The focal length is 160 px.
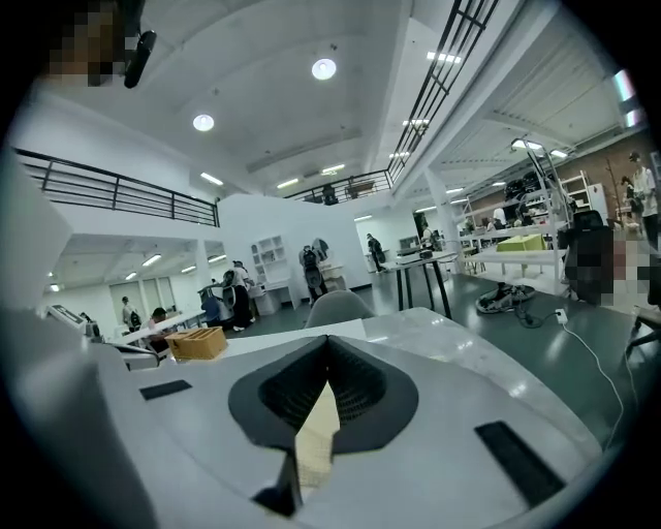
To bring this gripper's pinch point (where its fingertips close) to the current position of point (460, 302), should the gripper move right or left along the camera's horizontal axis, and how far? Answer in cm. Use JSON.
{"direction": "right", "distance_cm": 177.1}

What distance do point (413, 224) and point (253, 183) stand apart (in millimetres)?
7746

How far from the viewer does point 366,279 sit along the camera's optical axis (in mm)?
3845

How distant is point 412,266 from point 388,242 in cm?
502.0

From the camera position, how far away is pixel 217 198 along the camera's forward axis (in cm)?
448.0

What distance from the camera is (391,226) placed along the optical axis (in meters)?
6.072

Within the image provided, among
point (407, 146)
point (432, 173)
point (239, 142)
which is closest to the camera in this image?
point (432, 173)

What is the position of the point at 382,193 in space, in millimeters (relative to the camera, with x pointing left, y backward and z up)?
(-1910, -5227, 2425)

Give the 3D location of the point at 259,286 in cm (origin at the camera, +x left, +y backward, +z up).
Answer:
(167.0, -349.1, -62.3)

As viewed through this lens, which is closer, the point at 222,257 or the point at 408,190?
the point at 408,190

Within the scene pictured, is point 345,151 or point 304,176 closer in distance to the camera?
point 345,151

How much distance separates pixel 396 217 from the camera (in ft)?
19.777

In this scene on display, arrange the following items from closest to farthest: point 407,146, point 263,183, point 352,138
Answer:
point 407,146, point 352,138, point 263,183

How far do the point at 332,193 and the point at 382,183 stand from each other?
6.642 feet

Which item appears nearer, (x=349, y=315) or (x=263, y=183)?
(x=349, y=315)

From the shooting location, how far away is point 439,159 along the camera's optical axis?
7.958 ft

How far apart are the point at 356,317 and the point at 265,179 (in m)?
8.783

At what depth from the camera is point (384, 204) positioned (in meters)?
5.267

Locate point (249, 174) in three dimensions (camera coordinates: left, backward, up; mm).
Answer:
(3896, -6477, 4190)

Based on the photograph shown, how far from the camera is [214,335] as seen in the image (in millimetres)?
504

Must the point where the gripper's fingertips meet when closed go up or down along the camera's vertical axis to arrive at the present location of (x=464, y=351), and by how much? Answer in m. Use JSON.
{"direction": "down", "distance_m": 0.143}

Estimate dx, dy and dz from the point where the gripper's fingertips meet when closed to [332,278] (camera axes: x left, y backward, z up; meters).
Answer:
(-0.056, -3.515, -0.366)

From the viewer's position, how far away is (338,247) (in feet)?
12.902

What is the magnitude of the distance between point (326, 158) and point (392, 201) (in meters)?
4.190

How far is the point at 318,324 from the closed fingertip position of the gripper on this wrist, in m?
0.773

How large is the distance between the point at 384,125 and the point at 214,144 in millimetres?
6132

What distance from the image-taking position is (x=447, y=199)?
263.7 cm
